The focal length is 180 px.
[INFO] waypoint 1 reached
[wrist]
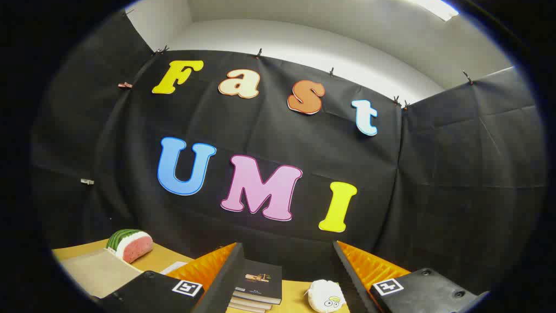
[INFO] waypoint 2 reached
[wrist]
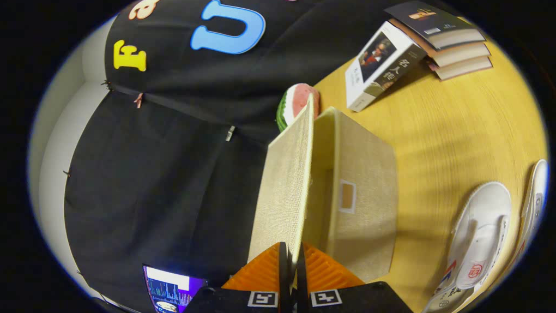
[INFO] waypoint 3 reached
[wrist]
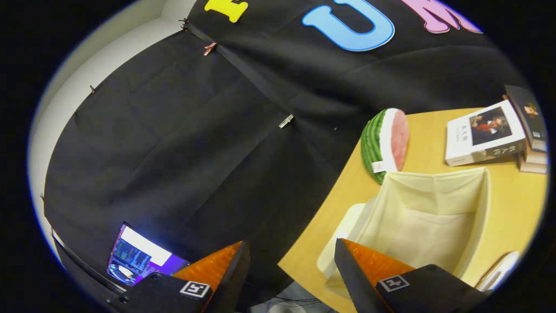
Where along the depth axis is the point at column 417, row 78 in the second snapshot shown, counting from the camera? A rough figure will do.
267mm, roughly.
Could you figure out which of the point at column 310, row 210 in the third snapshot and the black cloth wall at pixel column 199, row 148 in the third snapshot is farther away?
The point at column 310, row 210 in the third snapshot.
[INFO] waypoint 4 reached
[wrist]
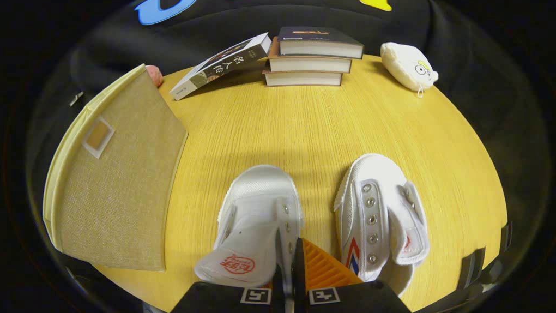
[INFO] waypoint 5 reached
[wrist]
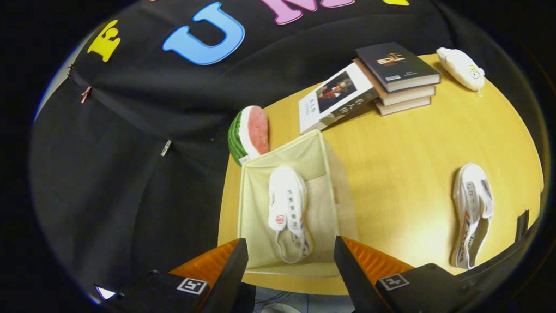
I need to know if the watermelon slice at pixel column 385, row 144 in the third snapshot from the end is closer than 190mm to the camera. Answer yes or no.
No
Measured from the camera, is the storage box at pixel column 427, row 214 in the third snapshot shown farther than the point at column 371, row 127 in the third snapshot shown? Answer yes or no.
No
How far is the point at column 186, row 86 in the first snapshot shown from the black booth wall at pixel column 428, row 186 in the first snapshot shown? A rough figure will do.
Around 1557mm.
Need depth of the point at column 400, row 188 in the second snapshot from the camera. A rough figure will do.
Somewhere near 254mm.
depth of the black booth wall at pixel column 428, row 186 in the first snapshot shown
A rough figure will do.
It's 707mm away.
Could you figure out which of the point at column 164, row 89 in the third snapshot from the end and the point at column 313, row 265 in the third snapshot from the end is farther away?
The point at column 164, row 89 in the third snapshot from the end sits farther back.
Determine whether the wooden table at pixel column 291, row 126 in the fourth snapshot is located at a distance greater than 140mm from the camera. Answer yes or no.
Yes
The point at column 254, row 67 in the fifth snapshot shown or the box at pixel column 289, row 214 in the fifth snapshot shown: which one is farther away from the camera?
That would be the point at column 254, row 67 in the fifth snapshot shown.
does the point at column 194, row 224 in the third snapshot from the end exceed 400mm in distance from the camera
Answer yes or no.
Yes
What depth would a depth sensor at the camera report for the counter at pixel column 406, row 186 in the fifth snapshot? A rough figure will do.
Maybe 314mm.
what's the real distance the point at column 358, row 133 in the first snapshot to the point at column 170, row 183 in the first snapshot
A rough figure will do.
That's roughly 1106mm.
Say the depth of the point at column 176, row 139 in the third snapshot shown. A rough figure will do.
Depth: 856mm.
